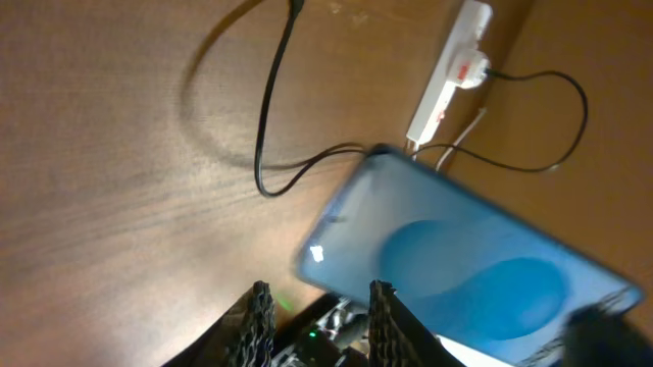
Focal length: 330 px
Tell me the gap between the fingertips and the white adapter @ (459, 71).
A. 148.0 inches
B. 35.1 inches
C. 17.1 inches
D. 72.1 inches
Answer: C.
